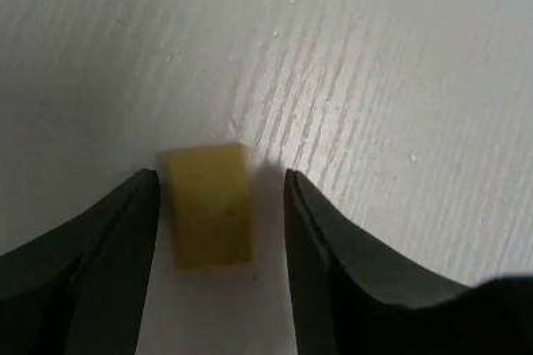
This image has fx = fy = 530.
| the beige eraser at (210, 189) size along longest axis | 3.3 cm |
